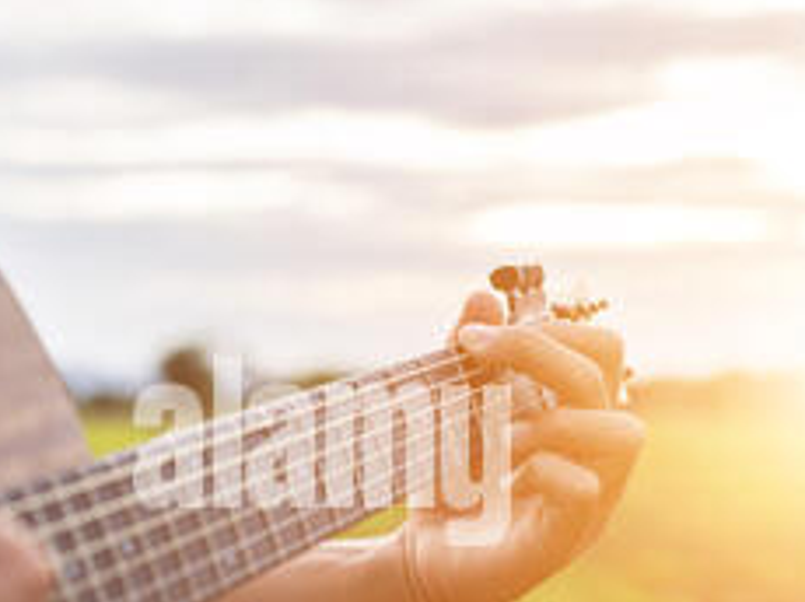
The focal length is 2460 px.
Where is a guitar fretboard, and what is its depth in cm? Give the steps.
Pixel: (232, 498)
Edge pixels: (57, 582), (470, 390)
Size in the image = sqrt((470 - 57)^2 + (582 - 390)^2) = 455 px
Physical size: about 30.0 cm
Depth = focal length * physical size / size in the image = 2460 * 30.0 / 455 = 162.2 cm
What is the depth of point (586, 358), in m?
1.860
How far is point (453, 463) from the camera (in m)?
1.872
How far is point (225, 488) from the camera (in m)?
1.630
